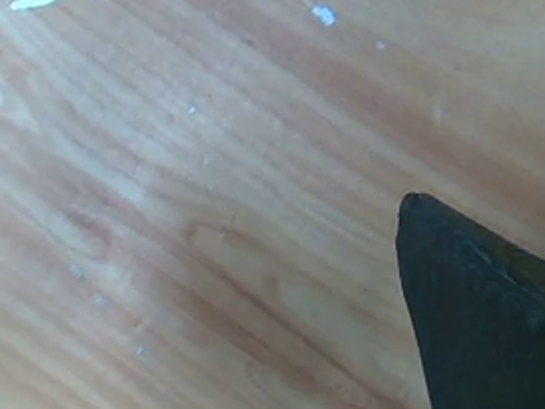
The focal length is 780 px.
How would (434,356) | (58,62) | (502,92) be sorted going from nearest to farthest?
1. (434,356)
2. (502,92)
3. (58,62)

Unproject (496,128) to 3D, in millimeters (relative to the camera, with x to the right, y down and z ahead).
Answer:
(51, -18, 182)

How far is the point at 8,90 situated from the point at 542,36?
137mm

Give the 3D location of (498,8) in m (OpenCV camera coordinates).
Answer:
(0.052, -0.045, 0.180)

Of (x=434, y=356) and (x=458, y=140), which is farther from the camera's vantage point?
(x=458, y=140)

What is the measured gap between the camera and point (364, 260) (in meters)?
0.191

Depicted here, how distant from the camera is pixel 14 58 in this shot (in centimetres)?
20.7

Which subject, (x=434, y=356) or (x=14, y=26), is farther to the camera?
(x=14, y=26)

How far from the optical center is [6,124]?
0.685 feet

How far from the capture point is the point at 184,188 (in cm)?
19.9

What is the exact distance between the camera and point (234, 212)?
0.197m

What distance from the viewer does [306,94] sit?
0.191 metres

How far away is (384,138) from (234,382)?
0.071 metres

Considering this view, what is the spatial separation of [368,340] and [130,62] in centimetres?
9.1

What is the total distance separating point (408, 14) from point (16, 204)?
0.376 ft

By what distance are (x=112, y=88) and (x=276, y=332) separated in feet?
0.246

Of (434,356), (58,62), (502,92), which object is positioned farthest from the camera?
(58,62)

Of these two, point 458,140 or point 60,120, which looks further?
point 60,120

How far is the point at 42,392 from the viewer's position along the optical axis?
21.1cm

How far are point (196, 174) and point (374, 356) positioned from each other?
0.061 m

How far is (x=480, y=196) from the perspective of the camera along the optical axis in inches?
7.25

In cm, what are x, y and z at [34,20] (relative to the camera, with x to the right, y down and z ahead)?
(-6.5, -5.0, 20.5)

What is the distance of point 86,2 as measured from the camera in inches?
7.93
